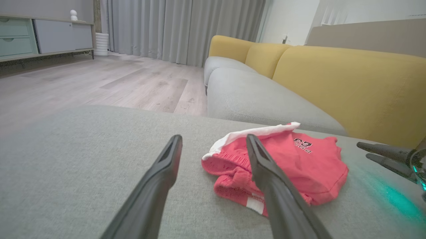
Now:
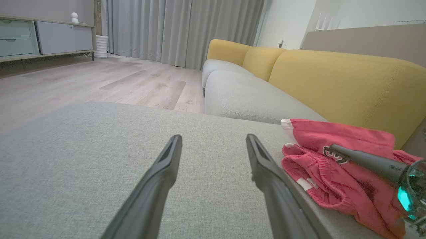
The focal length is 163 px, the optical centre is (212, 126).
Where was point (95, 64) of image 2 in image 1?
[95, 62]
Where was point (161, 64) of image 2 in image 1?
[162, 62]
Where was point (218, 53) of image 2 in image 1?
[220, 50]
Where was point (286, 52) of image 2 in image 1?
[290, 48]
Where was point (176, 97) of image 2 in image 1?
[178, 96]
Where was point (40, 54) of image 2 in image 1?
[39, 53]
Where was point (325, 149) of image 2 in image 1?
moved
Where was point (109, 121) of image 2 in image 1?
[104, 130]
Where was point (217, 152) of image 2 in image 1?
hidden
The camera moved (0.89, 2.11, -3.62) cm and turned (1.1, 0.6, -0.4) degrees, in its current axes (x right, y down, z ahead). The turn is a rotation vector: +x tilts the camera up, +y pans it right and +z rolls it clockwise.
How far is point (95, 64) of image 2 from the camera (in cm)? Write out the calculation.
Same point in image 1: (95, 62)
Lens distortion: small
Corrected for the turn = (95, 62) rotated by (-1.1, -0.6, 0.4) degrees = (94, 64)
Parallax in x = 94 - 95 = -1 px, too small to triangulate
Depth ~ 226.5 cm
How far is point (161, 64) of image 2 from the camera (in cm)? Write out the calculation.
Same point in image 1: (162, 62)
Lens distortion: small
Corrected for the turn = (162, 62) rotated by (-1.1, -0.6, 0.4) degrees = (161, 65)
Parallax in y = 65 - 64 = 1 px, too small to triangulate
Depth ~ 329.7 cm
